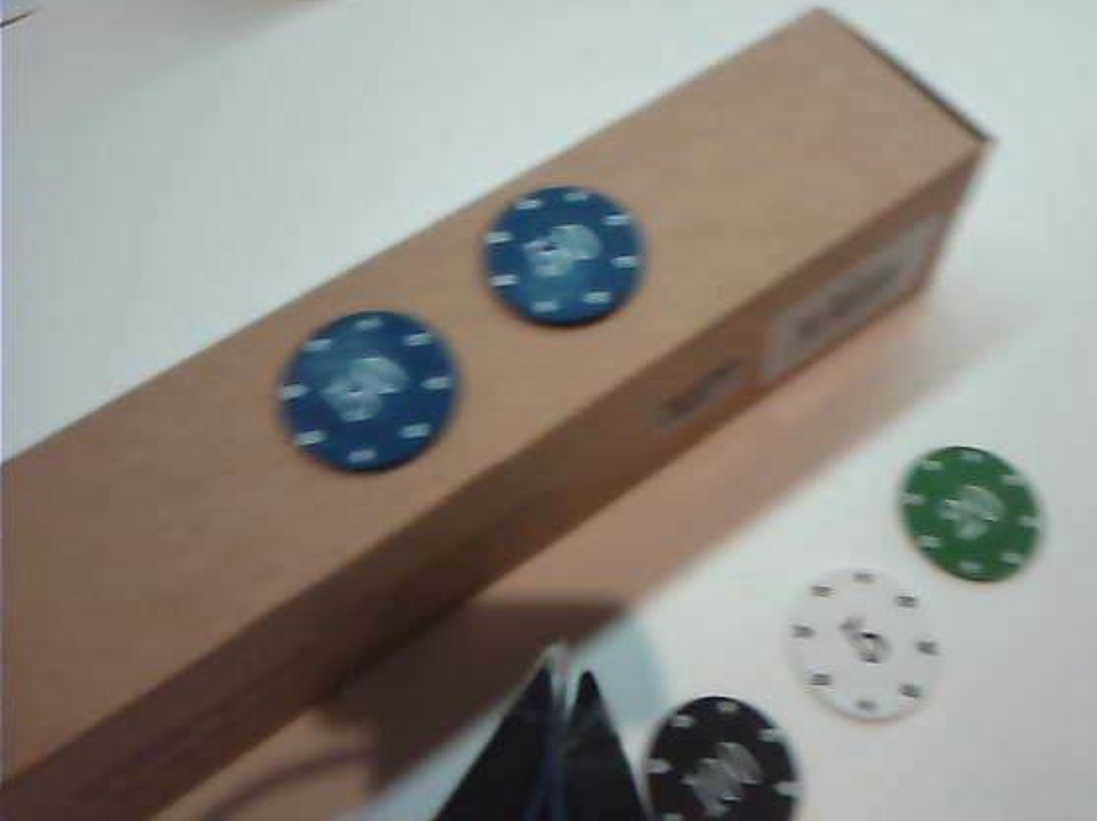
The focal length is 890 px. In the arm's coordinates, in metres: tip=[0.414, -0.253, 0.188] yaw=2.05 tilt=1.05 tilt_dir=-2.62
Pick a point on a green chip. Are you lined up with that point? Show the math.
Green chip: at (969, 508)
Where the gripper would land, going straight down: (646, 813)
Offset right in the image ≈ 0.090 m
Offset up in the image ≈ 0.078 m
Image right, in the arm's axes = (cos(yaw), sin(yaw)) = (cos(2.05), sin(2.05)) = (-0.461, 0.887)
Image up, in the arm's axes = (-sin(yaw), cos(yaw)) = (-0.887, -0.461)
Move = offset right × image right + offset up × image up = 0.090 × (-0.461, 0.887) + 0.078 × (-0.887, -0.461) = (-0.111, 0.044) m
New position = tip + move = (0.414, -0.253) + (-0.111, 0.044) = (0.303, -0.209) m
Length of the move = √((-0.111)² + 0.044²) = 0.119 m
Lined up (within 0.02 m)? 0.119 ≥ 0.02, so no
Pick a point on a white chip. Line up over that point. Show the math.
White chip: at (861, 640)
Where the gripper would land, going straight down: (646, 813)
Offset right in the image ≈ 0.057 m
Offset up in the image ≈ 0.042 m
Image right, in the arm's axes = (cos(yaw), sin(yaw)) = (cos(2.05), sin(2.05)) = (-0.461, 0.887)
Image up, in the arm's axes = (-sin(yaw), cos(yaw)) = (-0.887, -0.461)
Move = offset right × image right + offset up × image up = 0.057 × (-0.461, 0.887) + 0.042 × (-0.887, -0.461) = (-0.064, 0.031) m
New position = tip + move = (0.414, -0.253) + (-0.064, 0.031) = (0.350, -0.222) m
Length of the move = √((-0.064)² + 0.031²) = 0.071 m
Lined up to begin with (within 0.02 m)? 0.071 ≥ 0.02, so no
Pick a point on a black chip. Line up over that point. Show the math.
Black chip: at (725, 757)
Where the gripper would land, going straight down: (646, 813)
Offset right in the image ≈ 0.019 m
Offset up in the image ≈ 0.014 m
Image right, in the arm's axes = (cos(yaw), sin(yaw)) = (cos(2.05), sin(2.05)) = (-0.461, 0.887)
Image up, in the arm's axes = (-sin(yaw), cos(yaw)) = (-0.887, -0.461)
Move = offset right × image right + offset up × image up = 0.019 × (-0.461, 0.887) + 0.014 × (-0.887, -0.461) = (-0.021, 0.010) m
New position = tip + move = (0.414, -0.253) + (-0.021, 0.010) = (0.393, -0.243) m
Length of the move = √((-0.021)² + 0.010²) = 0.023 m
Lined up to begin with (within 0.02 m)? 0.023 ≥ 0.02, so no
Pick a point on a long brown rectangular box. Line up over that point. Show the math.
Long brown rectangular box: at (771, 134)
Where the gripper would land, going straight down: (646, 813)
Offset right in the image ≈ 0.034 m
Offset up in the image ≈ 0.152 m
Image right, in the arm's axes = (cos(yaw), sin(yaw)) = (cos(2.05), sin(2.05)) = (-0.461, 0.887)
Image up, in the arm's axes = (-sin(yaw), cos(yaw)) = (-0.887, -0.461)
Move = offset right × image right + offset up × image up = 0.034 × (-0.461, 0.887) + 0.152 × (-0.887, -0.461) = (-0.150, -0.040) m
New position = tip + move = (0.414, -0.253) + (-0.150, -0.040) = (0.264, -0.293) m
Length of the move = √((-0.150)² + (-0.040)²) = 0.155 m
Lined up to begin with (within 0.02 m)? 0.155 ≥ 0.02, so no
